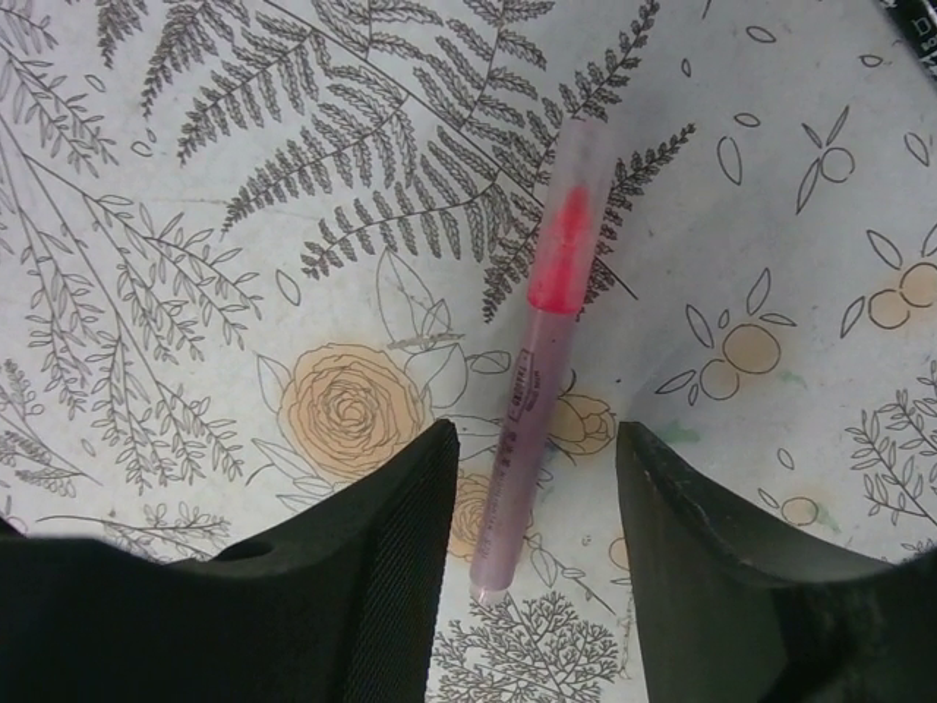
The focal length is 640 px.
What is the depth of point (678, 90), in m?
0.13
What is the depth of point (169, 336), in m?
0.16
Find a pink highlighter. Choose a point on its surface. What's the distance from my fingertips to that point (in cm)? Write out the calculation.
Where the fingertips would meet: pixel (537, 436), depth ≈ 14.9 cm
Pink highlighter: pixel (579, 189), depth ≈ 13.2 cm
Ahead = object depth - fingertip depth = 13.2 - 14.9 = -1.7 cm
Right of the fingertips ≈ 0.9 cm
Down from the fingertips ≈ -5.3 cm
Total distance = √(ahead² + right² + down²) = √((-1.7)² + 0.9² + (-5.3)²) = 5.6 cm
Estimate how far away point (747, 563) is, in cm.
6.9
